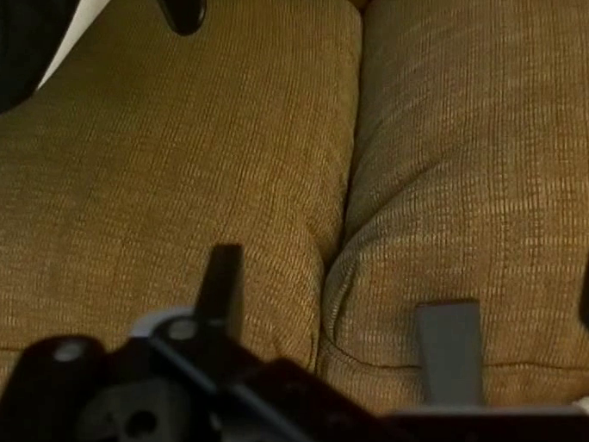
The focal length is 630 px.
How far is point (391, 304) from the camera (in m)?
0.504
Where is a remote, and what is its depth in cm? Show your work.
Location: (452, 345)
Opposite edges: (418, 357), (481, 353)
Size in pixels = √((481 − 418)² + (357 − 353)²) = 63 px
Actual size ≈ 4.8 cm
Depth = focal length × actual size ÷ size in pixels = 630 × 4.8 ÷ 63 = 48.0 cm
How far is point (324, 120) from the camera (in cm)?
59.3
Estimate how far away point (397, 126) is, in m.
0.581
